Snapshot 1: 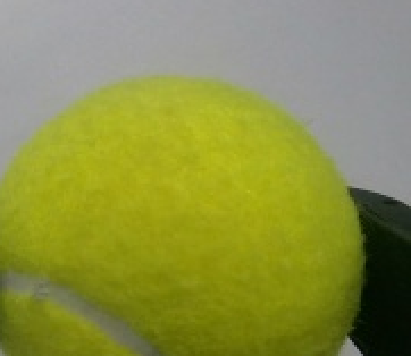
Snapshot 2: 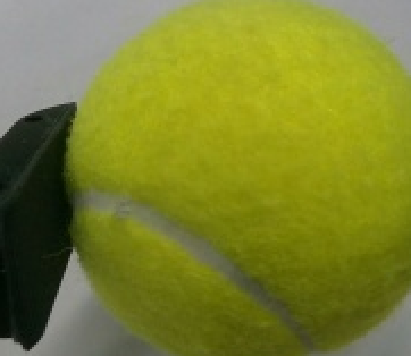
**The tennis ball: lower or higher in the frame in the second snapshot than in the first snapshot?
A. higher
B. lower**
A. higher

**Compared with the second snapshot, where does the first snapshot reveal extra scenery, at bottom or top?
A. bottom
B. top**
B. top

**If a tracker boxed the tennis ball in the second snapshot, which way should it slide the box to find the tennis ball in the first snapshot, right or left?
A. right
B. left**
B. left

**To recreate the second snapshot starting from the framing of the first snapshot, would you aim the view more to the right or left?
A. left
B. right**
A. left

